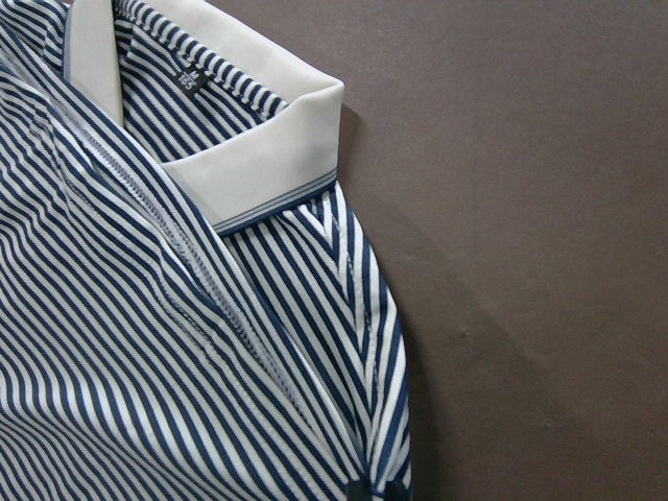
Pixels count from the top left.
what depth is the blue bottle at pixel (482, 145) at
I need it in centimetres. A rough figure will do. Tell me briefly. I'd need a view that shows the blue bottle, and this one doesn't.
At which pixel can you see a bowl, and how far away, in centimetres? No bowl in view, so I can't say.
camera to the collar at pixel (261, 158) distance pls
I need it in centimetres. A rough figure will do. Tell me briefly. Approximately 20 cm.
